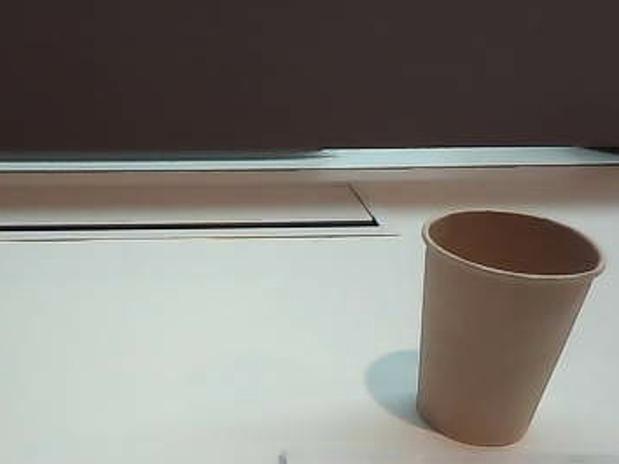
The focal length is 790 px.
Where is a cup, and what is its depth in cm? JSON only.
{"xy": [506, 275], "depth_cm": 32.4}
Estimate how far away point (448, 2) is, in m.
0.646
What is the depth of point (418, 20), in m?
0.652
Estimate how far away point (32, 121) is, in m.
0.669
